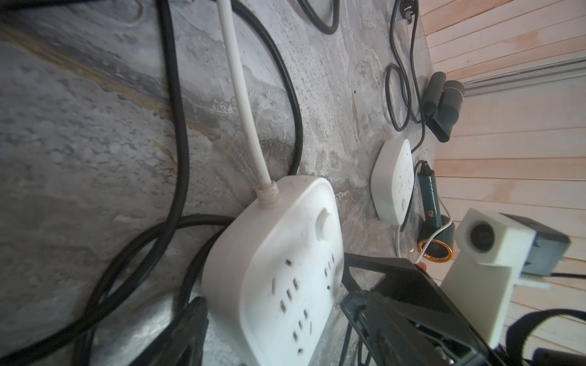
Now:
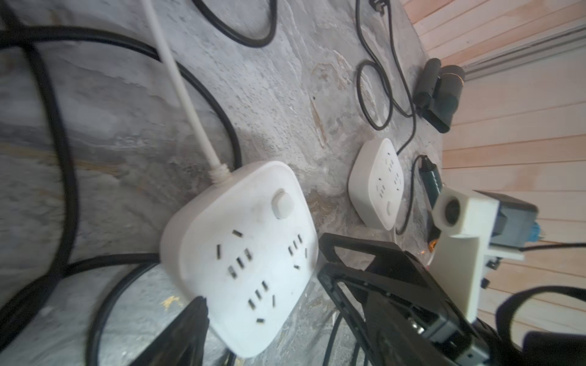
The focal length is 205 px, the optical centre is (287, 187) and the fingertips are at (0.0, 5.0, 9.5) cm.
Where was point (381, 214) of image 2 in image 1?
[398, 209]
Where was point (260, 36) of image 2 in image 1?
[328, 23]
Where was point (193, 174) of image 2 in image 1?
[265, 147]
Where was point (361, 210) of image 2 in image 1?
[378, 204]
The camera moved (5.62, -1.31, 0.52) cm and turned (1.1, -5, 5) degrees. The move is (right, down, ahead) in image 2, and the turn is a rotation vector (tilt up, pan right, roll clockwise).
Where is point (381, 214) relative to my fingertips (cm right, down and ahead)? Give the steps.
Match in image 1: (398, 209)
Lens distortion: small
With the camera's turn undone = (398, 209) rotated by (-1.1, 5, -5) degrees = (424, 203)
Parallax in x = 424 − 381 = 43 px
Pixels from centre = 424 − 287 = 137 px
Depth = (focal length × move right − pixels from centre × move ahead) / parallax = (205 × 5.62 − 137 × 0.52) / 43 = (1152.1 − 71.24) / 43 = 1080.86 / 43 = 25.1 cm
Right of the camera ≈ 11.5 cm
Down from the camera ≈ 3.1 cm
Offset = (right, down, depth) − fingertips = (11.5, 3.1, 25.1) − (0.0, 5.0, 9.5) = (11.5, -1.9, 15.6) cm
Between the fingers? no
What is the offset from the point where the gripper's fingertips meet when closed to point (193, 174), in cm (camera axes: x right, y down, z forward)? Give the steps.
Match in image 1: (265, 147)
Lens distortion: small
With the camera's turn undone = (265, 147) rotated by (-1.1, 5, -5) degrees = (280, 153)
Parallax in x = 280 − 193 = 87 px
Pixels from centre = 280 − 287 = -7 px
Depth = (focal length × move right − pixels from centre × move ahead) / parallax = (205 × 5.62 − (-7) × 0.52) / 87 = (1152.1 − (-3.64)) / 87 = 1155.74 / 87 = 13.3 cm
Right of the camera = (x − centre x) × depth / focal length = (193 − 287) × 13.3 / 205 = -6.1 cm
Down from the camera = (y − centre y) × depth / focal length = (174 − 187) × 13.3 / 205 = -0.8 cm
Offset = (right, down, depth) − fingertips = (-6.1, -0.8, 13.3) − (0.0, 5.0, 9.5) = (-6.1, -5.8, 3.8) cm
Between the fingers? no
